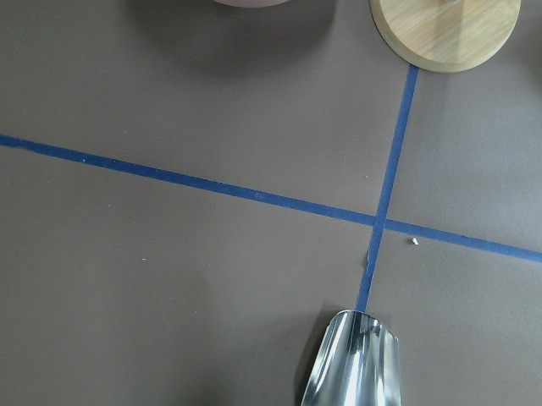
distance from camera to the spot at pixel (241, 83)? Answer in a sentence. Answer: From the lens, the spot at pixel (241, 83) is about 375 millimeters away.
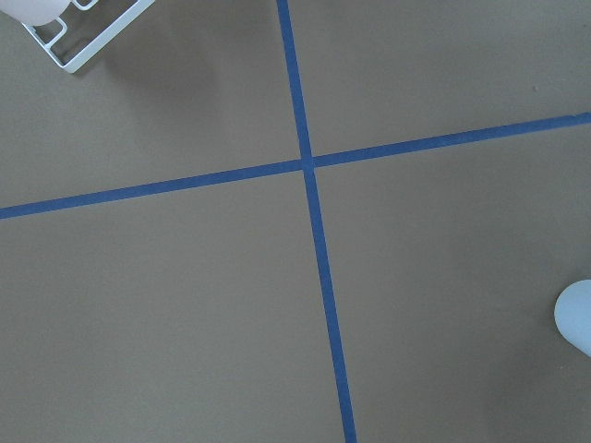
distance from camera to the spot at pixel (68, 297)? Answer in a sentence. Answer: From the lens, the spot at pixel (68, 297) is about 394 millimeters away.
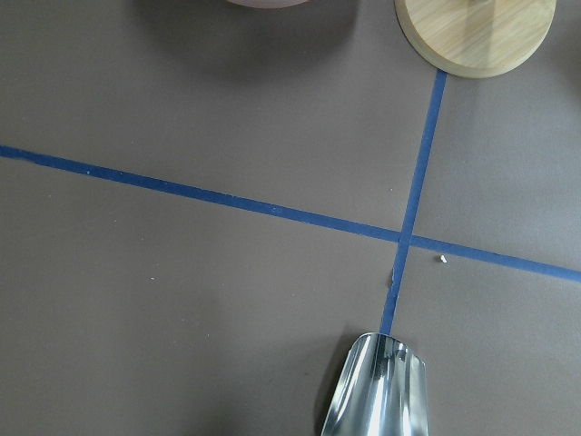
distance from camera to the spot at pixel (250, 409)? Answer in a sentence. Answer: From the lens, the spot at pixel (250, 409) is about 375 millimeters away.
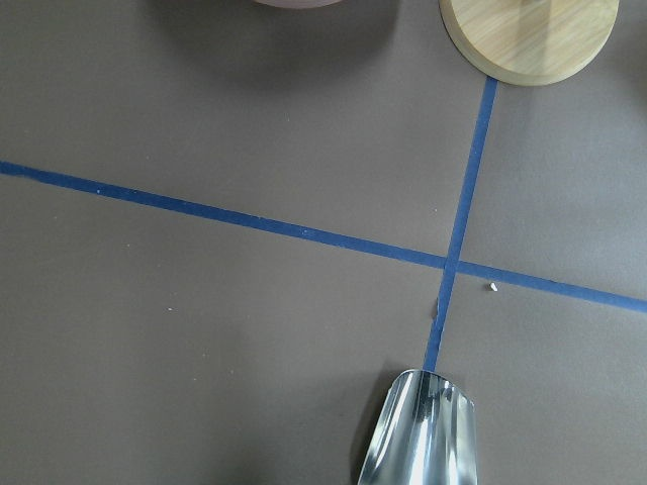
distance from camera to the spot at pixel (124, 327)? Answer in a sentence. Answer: From the lens, the spot at pixel (124, 327) is about 366 millimeters away.
